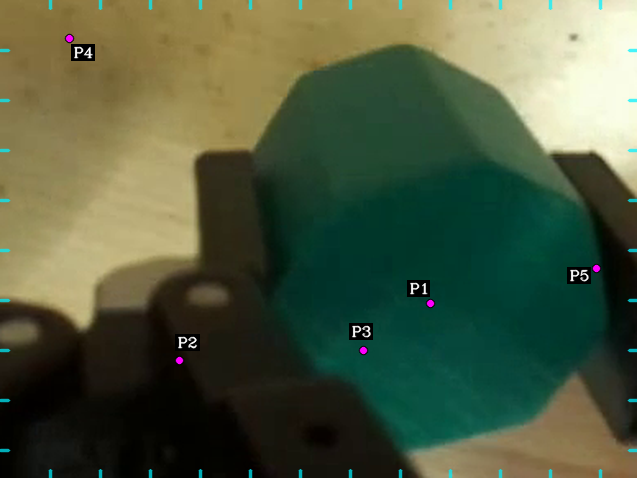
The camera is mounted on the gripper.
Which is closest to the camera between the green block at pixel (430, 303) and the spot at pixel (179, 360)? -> spot at pixel (179, 360)
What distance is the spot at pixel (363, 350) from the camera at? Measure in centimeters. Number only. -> 14.2
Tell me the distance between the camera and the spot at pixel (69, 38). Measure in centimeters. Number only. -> 17.8
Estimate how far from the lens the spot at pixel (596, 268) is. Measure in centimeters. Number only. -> 14.3
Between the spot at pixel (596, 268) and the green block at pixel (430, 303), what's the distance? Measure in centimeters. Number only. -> 2.0
